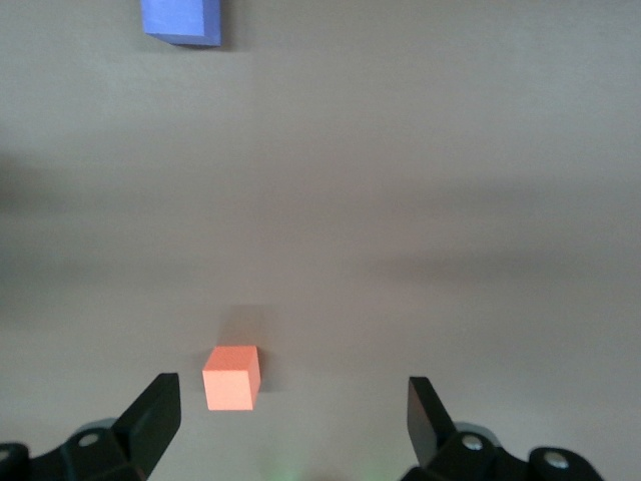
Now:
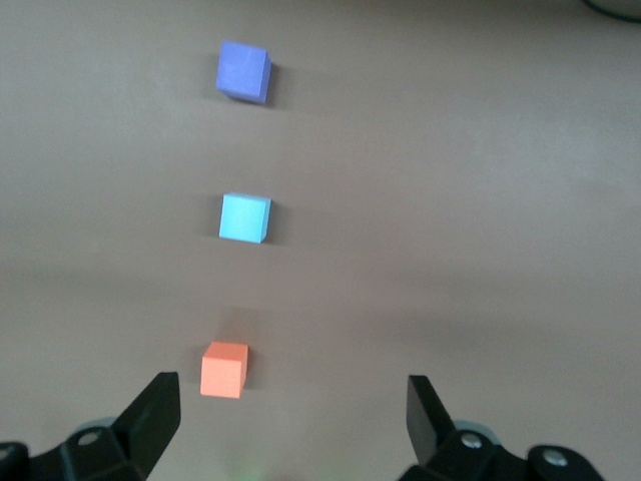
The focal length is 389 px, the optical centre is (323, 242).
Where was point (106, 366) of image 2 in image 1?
[106, 384]
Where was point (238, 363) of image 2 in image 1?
[245, 372]
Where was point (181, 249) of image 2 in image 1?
[157, 246]
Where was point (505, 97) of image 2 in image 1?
out of view
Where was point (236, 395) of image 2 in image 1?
[249, 406]
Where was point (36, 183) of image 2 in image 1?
out of view
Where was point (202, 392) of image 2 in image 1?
[210, 407]
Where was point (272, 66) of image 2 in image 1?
out of view
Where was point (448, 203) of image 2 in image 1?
[482, 142]
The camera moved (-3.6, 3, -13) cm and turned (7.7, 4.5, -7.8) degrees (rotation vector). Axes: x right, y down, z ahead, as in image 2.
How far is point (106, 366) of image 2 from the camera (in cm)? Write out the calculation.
Match in image 1: (106, 384)
Lens distortion: small
Without the rotation = (106, 384) rotated by (-7.7, -4.5, 7.8) degrees = (26, 419)
Disparity in x = 26 − 106 = -80 px
Pixels from centre = 26 − 323 = -297 px
Depth = (focal length × move right − pixels from centre × move ahead) / disparity = (389 × (-3.6) − (-297) × (-13)) / (-80) = (-1400.4 − 3861) / (-80) = -5261.4 / (-80) = 65.8 cm
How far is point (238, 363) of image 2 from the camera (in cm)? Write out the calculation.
Match in image 1: (245, 372)
Lens distortion: small
Without the rotation = (245, 372) rotated by (-7.7, -4.5, 7.8) degrees = (185, 421)
Disparity in y = 421 − 363 = 58 px
Pixels from centre = 421 − 242 = 179 px
Depth = (focal length × move down − pixels from centre × move ahead) / disparity = (389 × 3 − 179 × (-13)) / 58 = (1167 − (-2327)) / 58 = 3494 / 58 = 60.2 cm
